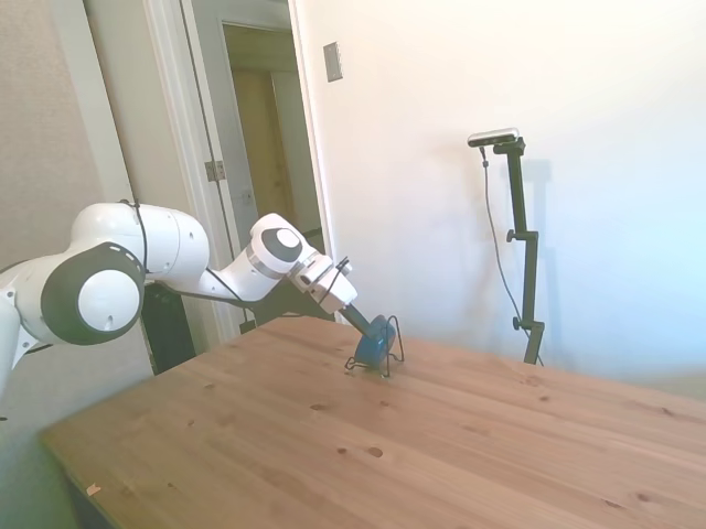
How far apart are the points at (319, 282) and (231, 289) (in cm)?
17.2
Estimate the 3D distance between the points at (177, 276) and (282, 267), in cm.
22.2
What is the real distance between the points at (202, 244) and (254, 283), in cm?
19.9
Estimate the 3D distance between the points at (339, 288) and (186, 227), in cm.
32.5
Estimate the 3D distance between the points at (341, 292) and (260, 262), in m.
0.167
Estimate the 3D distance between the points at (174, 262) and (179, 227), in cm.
5.2
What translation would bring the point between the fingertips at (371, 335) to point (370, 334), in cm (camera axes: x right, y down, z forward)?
-0.3, -0.4, -0.9
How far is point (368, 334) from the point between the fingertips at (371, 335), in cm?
1.2
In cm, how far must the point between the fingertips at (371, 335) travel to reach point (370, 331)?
1.4
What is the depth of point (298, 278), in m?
0.910
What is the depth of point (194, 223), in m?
0.665
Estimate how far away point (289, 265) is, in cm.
84.4
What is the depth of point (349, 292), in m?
0.860
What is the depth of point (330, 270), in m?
0.875
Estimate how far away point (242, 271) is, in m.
0.844
